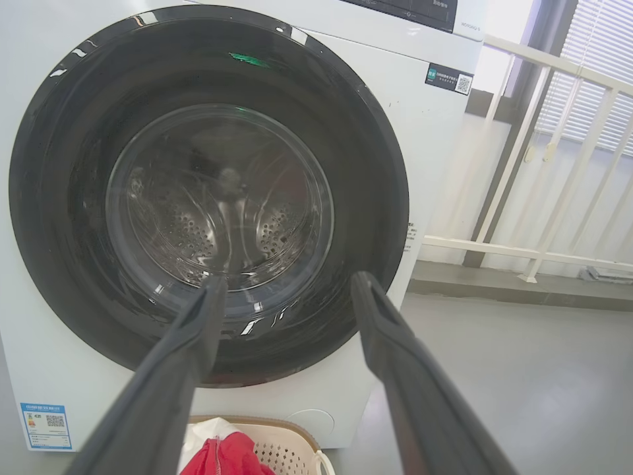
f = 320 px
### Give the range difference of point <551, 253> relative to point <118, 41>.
141.3cm

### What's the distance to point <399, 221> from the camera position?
44.7cm

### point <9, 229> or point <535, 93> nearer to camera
point <9, 229>

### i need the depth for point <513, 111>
146.0cm

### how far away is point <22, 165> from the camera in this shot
31.8cm

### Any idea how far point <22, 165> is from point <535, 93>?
175.7cm

